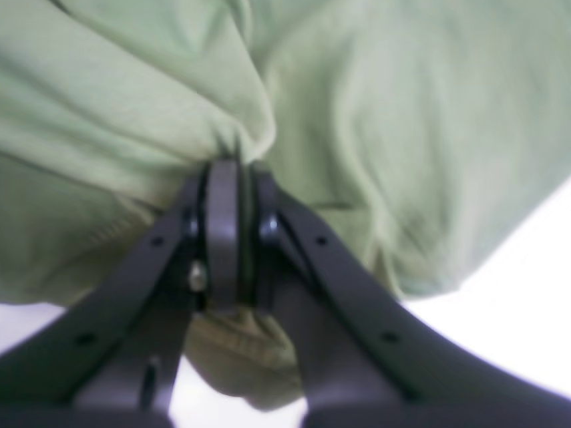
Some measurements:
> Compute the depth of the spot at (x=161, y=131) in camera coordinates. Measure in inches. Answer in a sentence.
The camera is separated from the spot at (x=161, y=131) by 4.7 inches.
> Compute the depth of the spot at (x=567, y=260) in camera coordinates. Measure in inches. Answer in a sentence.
The camera is separated from the spot at (x=567, y=260) by 7.7 inches.
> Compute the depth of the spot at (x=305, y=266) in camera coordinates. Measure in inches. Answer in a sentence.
The camera is separated from the spot at (x=305, y=266) by 3.1 inches.
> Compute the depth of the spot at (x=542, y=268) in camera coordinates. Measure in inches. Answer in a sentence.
The camera is separated from the spot at (x=542, y=268) by 7.6 inches.
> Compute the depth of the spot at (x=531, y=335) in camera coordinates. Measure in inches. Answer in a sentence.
The camera is separated from the spot at (x=531, y=335) by 7.7 inches.
